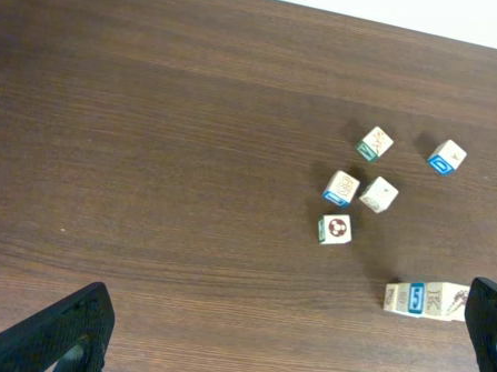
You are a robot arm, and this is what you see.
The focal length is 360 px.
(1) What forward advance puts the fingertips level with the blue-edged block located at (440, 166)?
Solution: 36.6 centimeters
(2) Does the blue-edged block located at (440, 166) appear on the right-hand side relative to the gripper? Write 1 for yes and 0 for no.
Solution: 1
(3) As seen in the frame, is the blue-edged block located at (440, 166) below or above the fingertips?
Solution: above
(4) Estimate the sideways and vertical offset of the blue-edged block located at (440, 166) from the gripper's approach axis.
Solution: 19.8 centimeters right; 13.1 centimeters down
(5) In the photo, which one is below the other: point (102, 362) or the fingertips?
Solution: point (102, 362)
